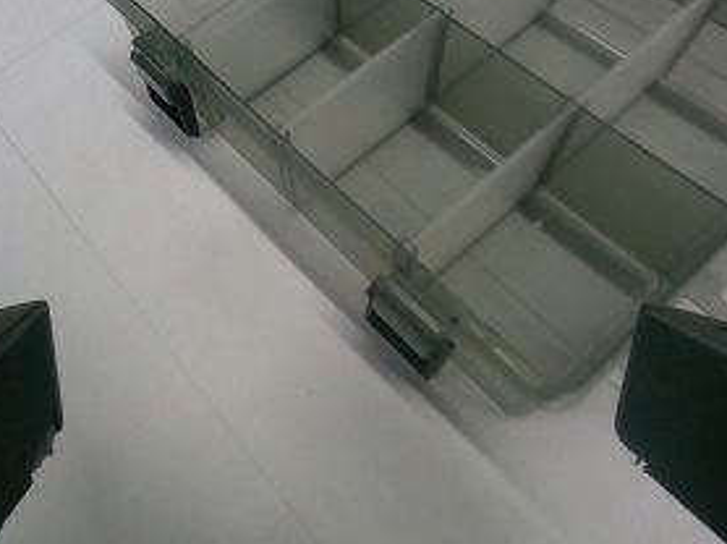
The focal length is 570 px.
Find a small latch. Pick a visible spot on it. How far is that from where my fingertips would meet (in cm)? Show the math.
Where the fingertips would meet: at (329, 325), depth: about 11.2 cm
Small latch: at (398, 317), depth: about 14.8 cm
Ahead = object depth - fingertip depth = 14.8 - 11.2 = 3.6 cm
Right of the fingertips: about 2.1 cm
Down from the fingertips: about 0.0 cm
Straight-line distance = sqrt(ahead^2 + right^2 + down^2) = sqrt(3.6^2 + 2.1^2 + 0.0^2) = 4.2 cm
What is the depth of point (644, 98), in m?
0.194
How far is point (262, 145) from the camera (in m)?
0.167
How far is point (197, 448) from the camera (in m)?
0.169
